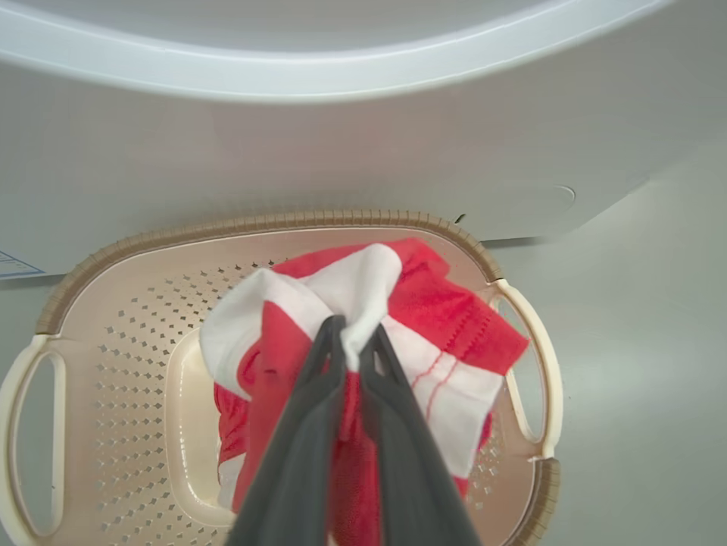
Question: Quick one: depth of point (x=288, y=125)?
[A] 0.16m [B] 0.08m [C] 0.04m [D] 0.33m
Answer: [A]

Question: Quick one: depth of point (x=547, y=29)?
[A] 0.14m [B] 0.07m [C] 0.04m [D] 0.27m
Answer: [A]

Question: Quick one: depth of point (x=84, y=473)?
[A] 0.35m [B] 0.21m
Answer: [B]

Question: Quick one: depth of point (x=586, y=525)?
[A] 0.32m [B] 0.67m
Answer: [A]

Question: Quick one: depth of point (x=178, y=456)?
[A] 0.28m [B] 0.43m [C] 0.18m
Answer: [A]

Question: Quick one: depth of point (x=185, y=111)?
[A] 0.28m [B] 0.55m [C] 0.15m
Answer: [C]

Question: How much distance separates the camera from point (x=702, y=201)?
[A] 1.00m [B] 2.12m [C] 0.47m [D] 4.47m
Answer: [C]

